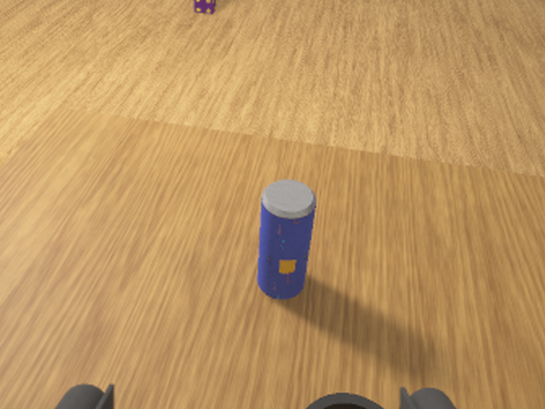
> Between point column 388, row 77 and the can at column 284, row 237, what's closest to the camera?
the can at column 284, row 237
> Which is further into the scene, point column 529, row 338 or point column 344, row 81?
point column 344, row 81
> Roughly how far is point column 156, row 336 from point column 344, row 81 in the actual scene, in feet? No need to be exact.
6 ft
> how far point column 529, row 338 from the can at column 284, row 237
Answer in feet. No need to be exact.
1 ft
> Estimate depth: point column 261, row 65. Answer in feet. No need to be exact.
8 ft
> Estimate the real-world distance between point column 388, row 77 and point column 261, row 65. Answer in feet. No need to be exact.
2 ft
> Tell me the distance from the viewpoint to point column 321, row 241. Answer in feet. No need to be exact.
2 ft
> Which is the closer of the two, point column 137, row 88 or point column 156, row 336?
point column 156, row 336
